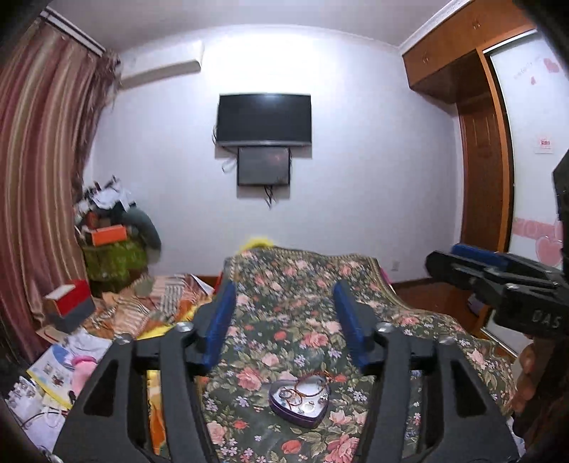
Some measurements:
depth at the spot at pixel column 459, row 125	168 centimetres.
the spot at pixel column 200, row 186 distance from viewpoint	161 centimetres.
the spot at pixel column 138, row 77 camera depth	129 centimetres.
